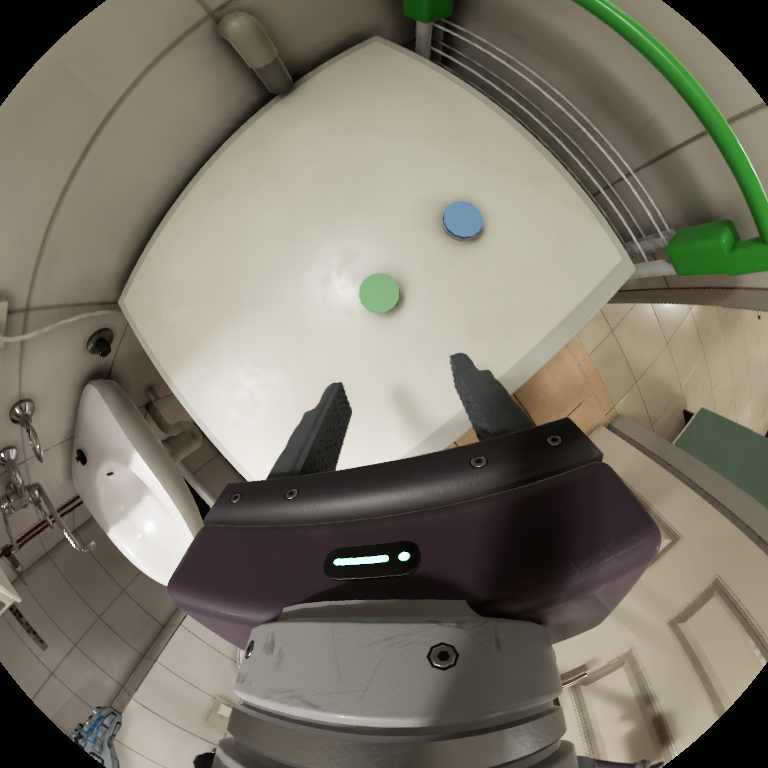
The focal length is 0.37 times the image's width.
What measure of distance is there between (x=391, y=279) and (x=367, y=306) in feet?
0.120

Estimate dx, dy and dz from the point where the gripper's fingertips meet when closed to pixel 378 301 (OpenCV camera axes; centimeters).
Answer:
(-1.5, -8.3, 9.3)

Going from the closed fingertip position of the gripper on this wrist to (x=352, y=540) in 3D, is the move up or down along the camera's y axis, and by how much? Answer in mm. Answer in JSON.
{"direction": "down", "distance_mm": 31}

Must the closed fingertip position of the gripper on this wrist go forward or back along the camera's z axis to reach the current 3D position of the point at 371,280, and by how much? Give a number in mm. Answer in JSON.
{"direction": "forward", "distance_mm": 88}

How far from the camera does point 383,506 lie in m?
0.061

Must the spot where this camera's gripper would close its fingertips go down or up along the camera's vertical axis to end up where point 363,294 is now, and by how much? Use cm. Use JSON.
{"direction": "up", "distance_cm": 9.1}

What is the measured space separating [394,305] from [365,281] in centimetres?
3.8

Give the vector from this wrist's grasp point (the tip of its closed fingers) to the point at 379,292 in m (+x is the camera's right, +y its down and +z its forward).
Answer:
(-0.014, -0.092, 0.091)

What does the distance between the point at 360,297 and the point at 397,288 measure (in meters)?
0.038

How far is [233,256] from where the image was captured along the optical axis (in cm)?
29.5

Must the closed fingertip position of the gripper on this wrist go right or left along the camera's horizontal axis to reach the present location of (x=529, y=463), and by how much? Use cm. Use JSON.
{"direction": "right", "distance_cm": 2.4}

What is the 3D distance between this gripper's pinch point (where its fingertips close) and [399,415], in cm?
14.1

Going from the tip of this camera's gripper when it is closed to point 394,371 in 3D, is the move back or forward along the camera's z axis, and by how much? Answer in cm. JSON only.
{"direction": "forward", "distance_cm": 12.6}

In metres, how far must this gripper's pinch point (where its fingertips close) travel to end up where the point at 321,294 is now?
0.169

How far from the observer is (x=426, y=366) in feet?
1.006

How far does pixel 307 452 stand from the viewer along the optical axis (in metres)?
0.113

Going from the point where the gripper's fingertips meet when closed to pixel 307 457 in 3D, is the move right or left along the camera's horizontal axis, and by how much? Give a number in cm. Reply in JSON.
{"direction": "left", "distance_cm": 4.1}

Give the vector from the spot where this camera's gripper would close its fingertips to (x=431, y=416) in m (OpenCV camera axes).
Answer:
(0.044, 0.036, 0.134)

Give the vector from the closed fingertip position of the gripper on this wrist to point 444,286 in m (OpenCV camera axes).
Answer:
(0.054, -0.104, 0.100)

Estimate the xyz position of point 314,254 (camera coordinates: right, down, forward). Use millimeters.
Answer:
(-77, -144, 288)
